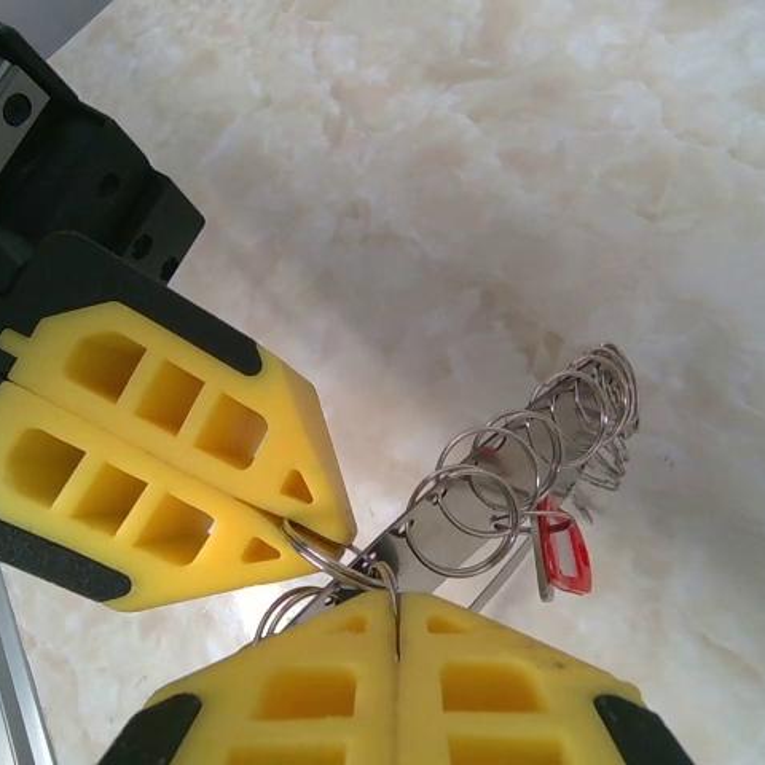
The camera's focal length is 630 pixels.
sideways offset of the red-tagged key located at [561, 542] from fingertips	3.8 cm right
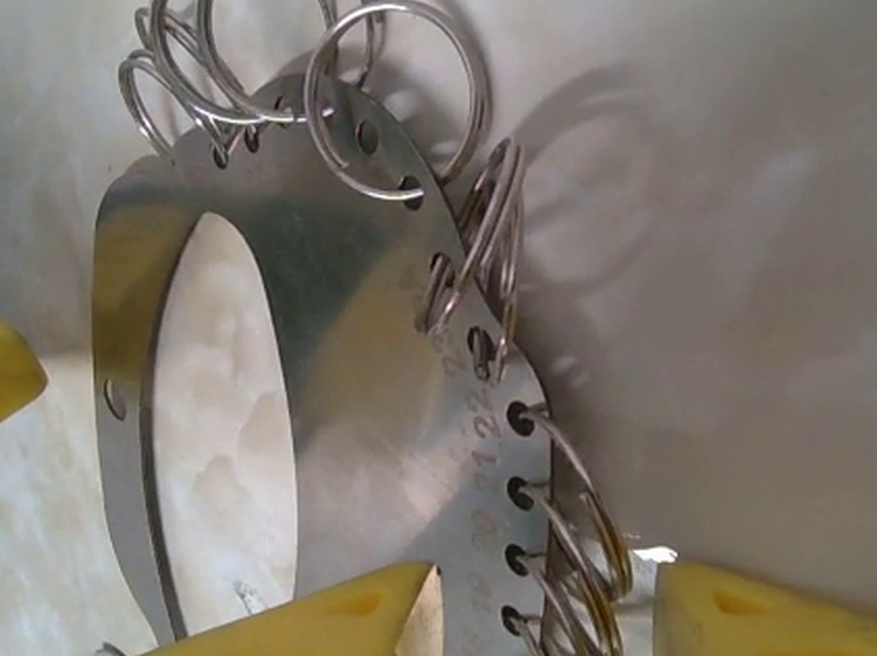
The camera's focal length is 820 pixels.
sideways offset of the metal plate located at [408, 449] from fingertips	1.9 cm left
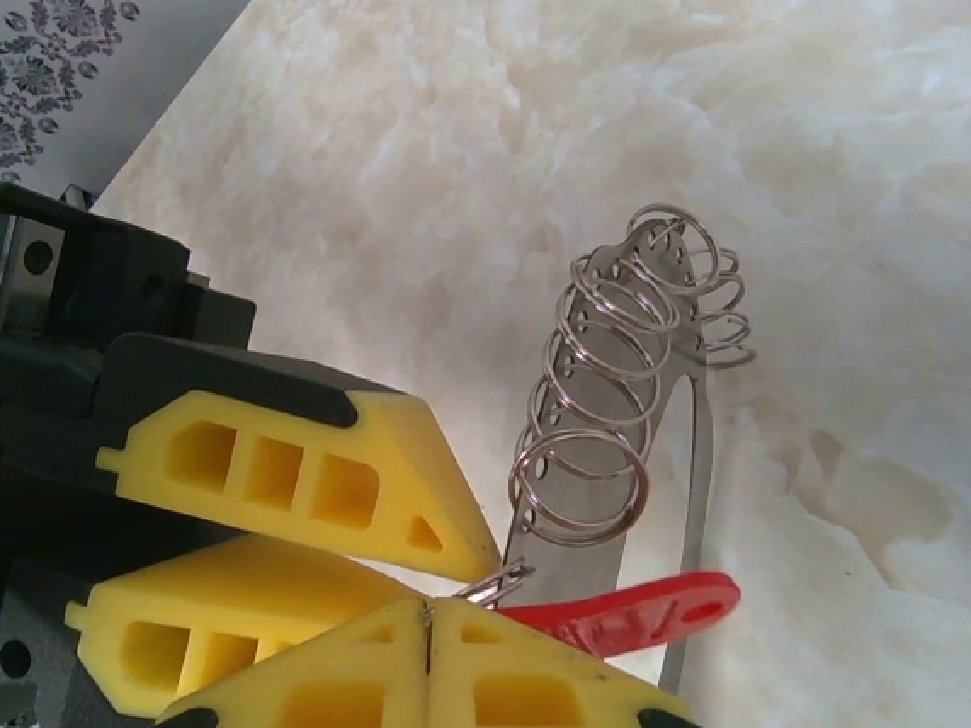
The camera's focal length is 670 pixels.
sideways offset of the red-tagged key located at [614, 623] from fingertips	3.3 cm right
